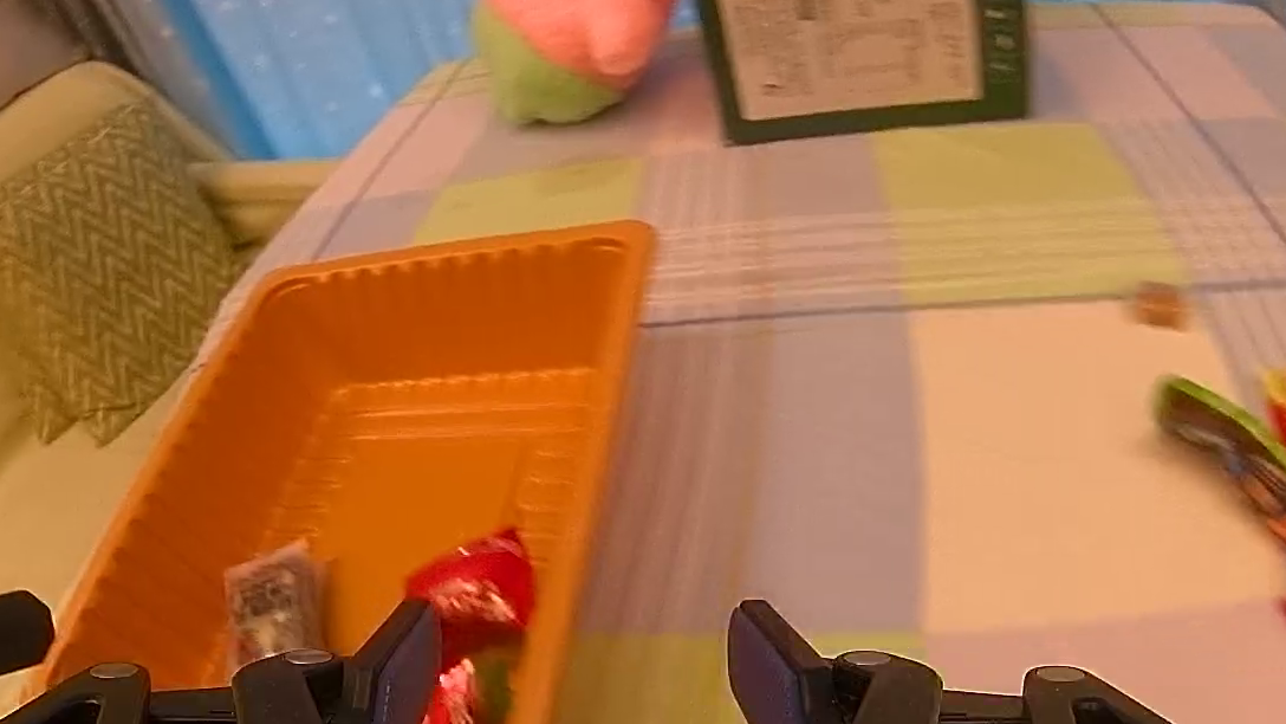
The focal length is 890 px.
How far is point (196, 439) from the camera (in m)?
0.38
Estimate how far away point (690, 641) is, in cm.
31.1
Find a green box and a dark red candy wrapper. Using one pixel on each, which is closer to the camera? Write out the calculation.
Green box: at (884, 12), depth: about 47.2 cm
Dark red candy wrapper: at (478, 589), depth: about 30.9 cm
Compare the depths: 30.9 < 47.2
Closer: dark red candy wrapper
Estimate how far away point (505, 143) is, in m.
0.65
